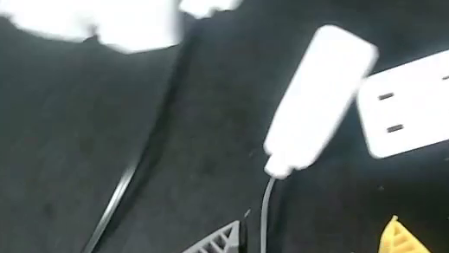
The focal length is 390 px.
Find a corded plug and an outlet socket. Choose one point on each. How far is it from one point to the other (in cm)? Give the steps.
Corded plug: pixel (321, 87), depth ~ 14.1 cm
Outlet socket: pixel (439, 99), depth ~ 13.6 cm
Difference across the image ~ 4.0 cm
Depth difference = 14.1 - 13.6 = 0.5 cm
Total distance = sqrt(difference across the image**2 + depth difference**2) = sqrt(4.0**2 + 0.5**2) = 4.0 cm
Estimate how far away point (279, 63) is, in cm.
17.5
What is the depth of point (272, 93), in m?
0.175
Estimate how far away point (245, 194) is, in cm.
17.5
